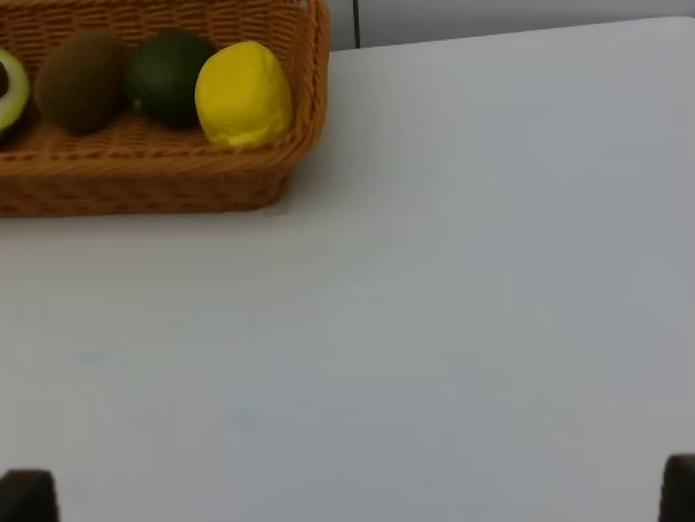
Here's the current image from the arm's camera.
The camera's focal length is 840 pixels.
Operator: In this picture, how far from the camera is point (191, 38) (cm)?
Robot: ~56.4 cm
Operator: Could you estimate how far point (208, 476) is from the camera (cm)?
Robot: ~40.9 cm
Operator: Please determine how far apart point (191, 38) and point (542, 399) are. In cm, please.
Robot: ~32.6 cm
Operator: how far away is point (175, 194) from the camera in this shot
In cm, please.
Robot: ~51.5 cm
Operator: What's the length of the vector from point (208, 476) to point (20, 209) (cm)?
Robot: ~23.1 cm
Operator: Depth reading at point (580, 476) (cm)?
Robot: ~39.8 cm
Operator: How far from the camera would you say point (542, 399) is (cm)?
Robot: ~42.9 cm
